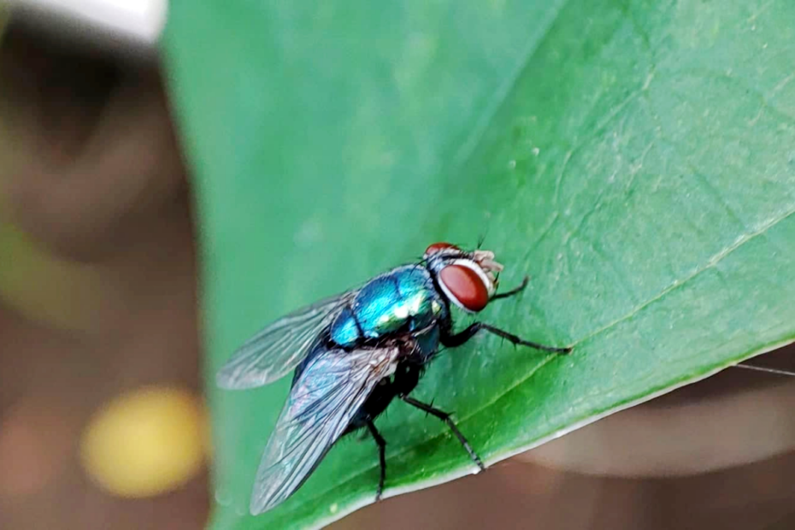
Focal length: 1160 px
1. how long is the metallic blue fly at x=361, y=358 actually, not in the image
In cm, please.
Around 1.0 cm long.
